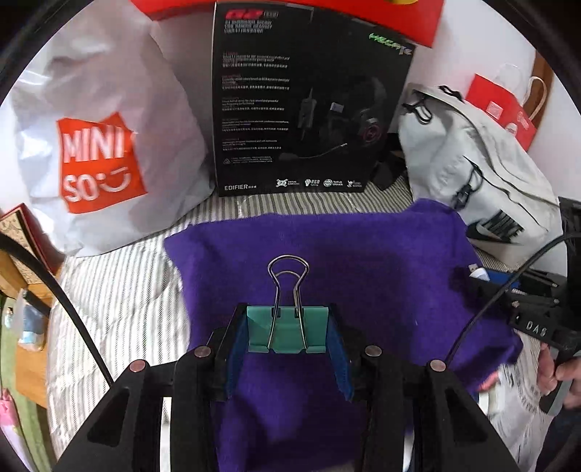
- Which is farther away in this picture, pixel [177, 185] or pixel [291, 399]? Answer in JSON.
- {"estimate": "pixel [177, 185]"}
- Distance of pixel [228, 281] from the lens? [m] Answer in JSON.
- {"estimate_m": 0.187}
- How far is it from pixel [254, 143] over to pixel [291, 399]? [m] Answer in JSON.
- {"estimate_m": 0.246}
